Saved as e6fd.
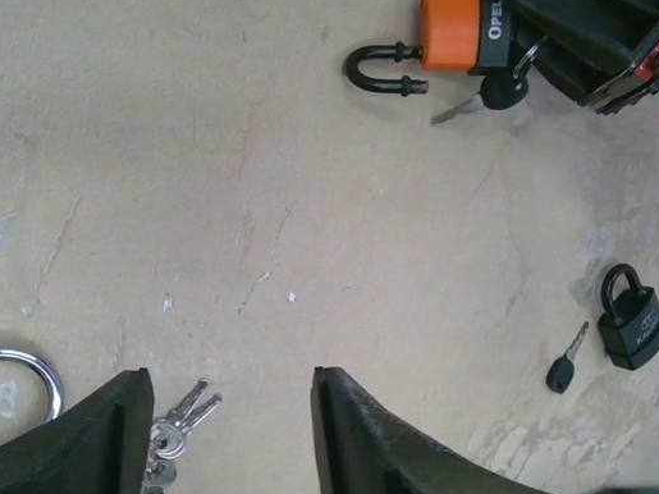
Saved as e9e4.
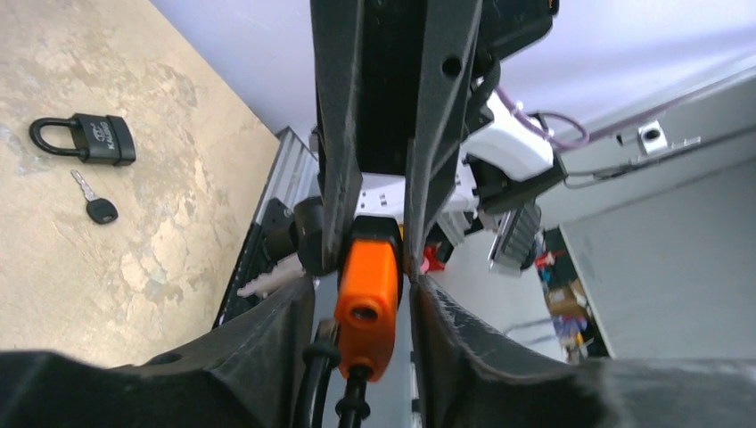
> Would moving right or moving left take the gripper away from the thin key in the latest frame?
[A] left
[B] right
[B]
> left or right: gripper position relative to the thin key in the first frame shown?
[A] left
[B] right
[A]
